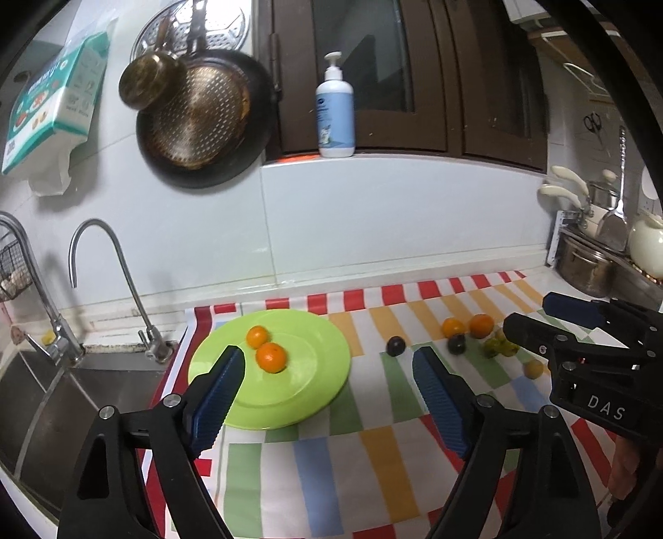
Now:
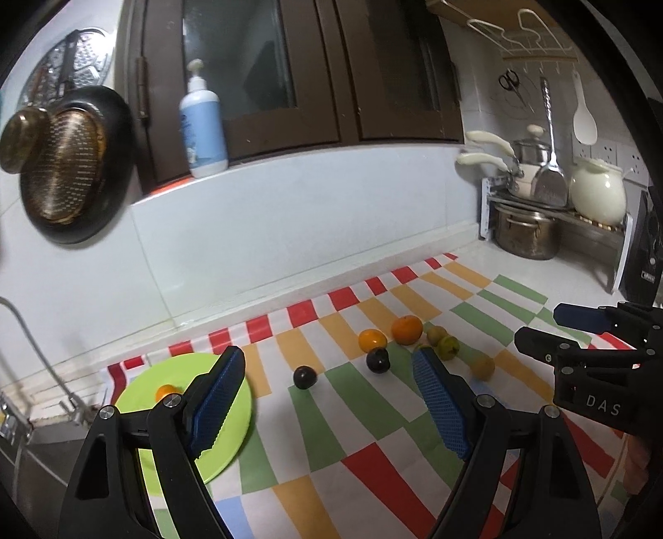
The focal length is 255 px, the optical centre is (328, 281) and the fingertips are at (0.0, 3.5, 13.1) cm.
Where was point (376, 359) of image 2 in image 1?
[456, 343]
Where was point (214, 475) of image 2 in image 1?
[305, 416]
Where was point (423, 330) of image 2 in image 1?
[493, 329]
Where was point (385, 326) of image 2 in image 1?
[463, 319]
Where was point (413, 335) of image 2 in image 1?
[485, 331]
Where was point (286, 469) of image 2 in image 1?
[371, 419]
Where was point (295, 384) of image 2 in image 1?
[386, 351]
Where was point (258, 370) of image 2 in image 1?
[352, 334]
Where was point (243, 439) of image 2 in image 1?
[341, 387]
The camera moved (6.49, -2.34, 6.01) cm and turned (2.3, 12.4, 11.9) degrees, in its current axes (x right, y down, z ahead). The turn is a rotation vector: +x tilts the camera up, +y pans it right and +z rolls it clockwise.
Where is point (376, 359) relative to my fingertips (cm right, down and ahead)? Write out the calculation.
Match in image 1: (456, 343)
Lens distortion: noticeable, but triangulation still works here
With the camera's turn undone = (456, 343) rotated by (-2.3, -12.4, -11.9) degrees = (404, 328)
Shift in y = 328 - 359 = -31 px
Pixels from centre = 328 - 281 = 47 px
Depth = (focal length × move down - pixels from centre × move ahead) / shift = (255 × (-2.34) - 47 × 6.01) / (-31) = (-596.7 - 282.47) / (-31) = -879.17 / (-31) = 28.4 cm
Right of the camera ≈ 5.6 cm
Down from the camera ≈ 9.1 cm
Offset = (right, down, depth) - fingertips = (5.6, 9.1, 28.4) - (0.0, 3.5, 13.1) = (5.6, 5.6, 15.3) cm
If I closed now, would that point be between the fingertips? no
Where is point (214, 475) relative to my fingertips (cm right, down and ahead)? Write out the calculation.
Match in image 1: (305, 416)
Lens distortion: too large to triangulate
Depth ≈ 16.6 cm
Right of the camera ≈ -10.5 cm
Down from the camera ≈ 17.8 cm
Offset = (right, down, depth) - fingertips = (-10.5, 17.8, 16.6) - (0.0, 3.5, 13.1) = (-10.5, 14.3, 3.5) cm
If I closed now, would that point be between the fingertips? no
